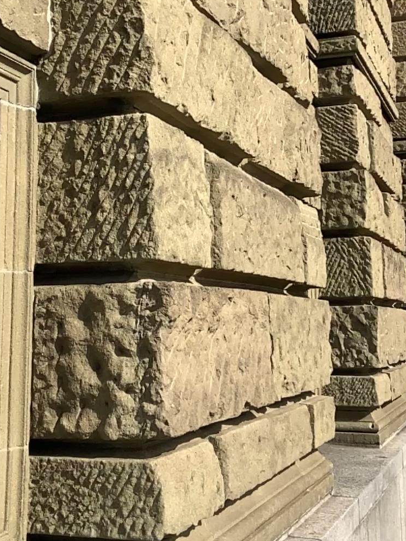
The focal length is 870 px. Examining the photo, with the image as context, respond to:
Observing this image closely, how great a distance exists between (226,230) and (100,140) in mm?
732

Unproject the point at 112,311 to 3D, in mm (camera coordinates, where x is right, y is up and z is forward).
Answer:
(-263, -118, 2543)

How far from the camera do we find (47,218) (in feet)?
8.46

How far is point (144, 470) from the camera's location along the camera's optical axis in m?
2.48

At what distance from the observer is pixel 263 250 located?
358 centimetres

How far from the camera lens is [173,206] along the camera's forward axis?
2.71m

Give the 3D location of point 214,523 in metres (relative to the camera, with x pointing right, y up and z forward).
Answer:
(0.04, -0.81, 2.89)

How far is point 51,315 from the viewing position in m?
2.56

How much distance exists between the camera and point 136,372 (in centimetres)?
250

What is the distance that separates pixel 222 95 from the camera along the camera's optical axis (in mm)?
3257

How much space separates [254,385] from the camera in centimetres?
335

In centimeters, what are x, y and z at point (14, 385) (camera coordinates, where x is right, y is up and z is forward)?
(-54, -33, 255)

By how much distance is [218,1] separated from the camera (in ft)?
11.0
